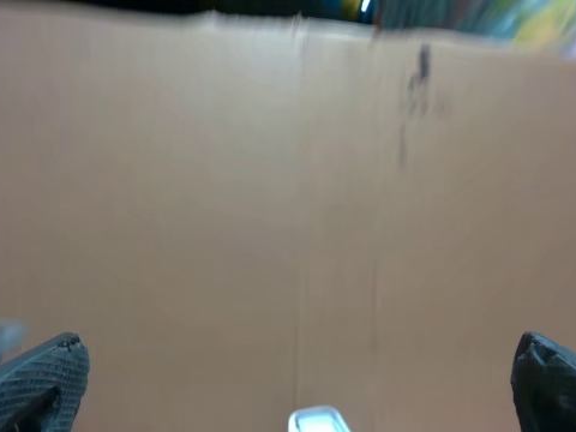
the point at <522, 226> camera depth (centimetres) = 77
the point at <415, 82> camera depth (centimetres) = 73
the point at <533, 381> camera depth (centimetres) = 9
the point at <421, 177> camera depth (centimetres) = 73
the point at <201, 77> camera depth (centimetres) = 67
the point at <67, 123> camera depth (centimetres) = 63
